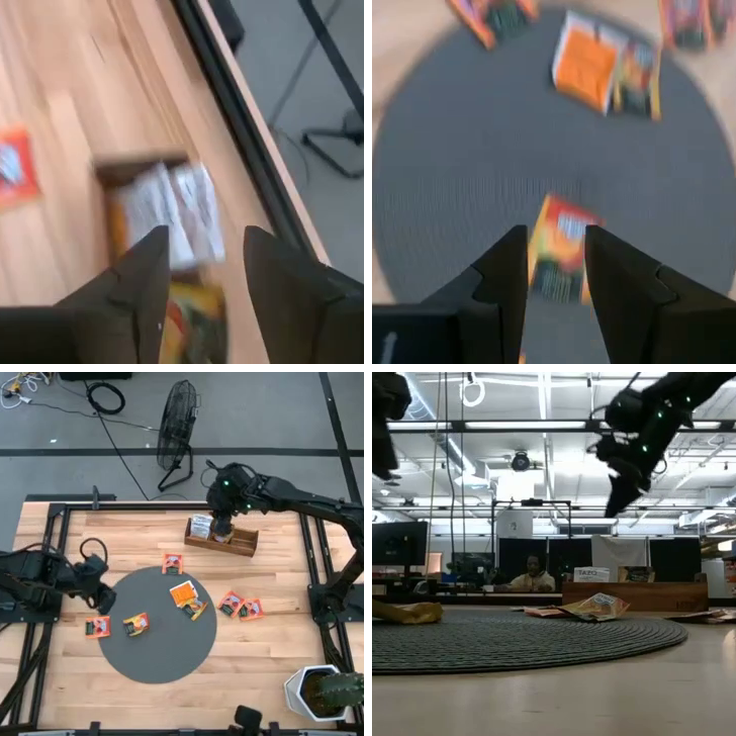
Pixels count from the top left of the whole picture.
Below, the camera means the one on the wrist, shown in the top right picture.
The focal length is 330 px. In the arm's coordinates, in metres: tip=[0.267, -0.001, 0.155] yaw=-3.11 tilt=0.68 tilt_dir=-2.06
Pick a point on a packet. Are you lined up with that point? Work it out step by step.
Packet: pixel (558, 257)
Spot straight below the gripper: (465, 253)
Offset right in the picture ≈ 0.076 m
Offset up in the picture ≈ -0.002 m
Picture right, in the arm's axes = (cos(yaw), sin(yaw)) = (cos(-3.11), sin(-3.11)) = (-1.000, -0.032)
Picture up, in the arm's axes = (-sin(yaw), cos(yaw)) = (0.032, -1.000)
Move = offset right * picture right + offset up * picture up = 0.076 * (-1.000, -0.032) + (-0.002) * (0.032, -1.000) = (-0.076, 0.000) m
Goal = tip + move = (0.267, -0.001) + (-0.076, 0.000) = (0.191, -0.001) m
Distance to move = sqrt((-0.076)^2 + 0.000^2) = 0.076 m
Lined up (within 0.02 m)? 0.076 >= 0.02, so no
